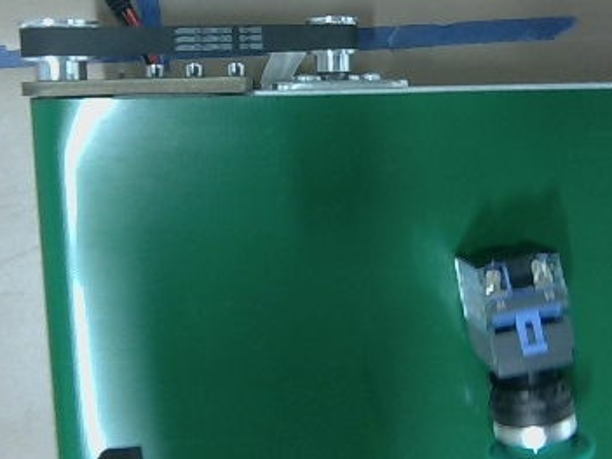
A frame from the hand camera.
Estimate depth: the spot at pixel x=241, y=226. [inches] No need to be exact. 11 in
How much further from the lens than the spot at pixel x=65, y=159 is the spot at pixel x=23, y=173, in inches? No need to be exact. 3 in
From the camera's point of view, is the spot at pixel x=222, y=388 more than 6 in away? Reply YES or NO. YES
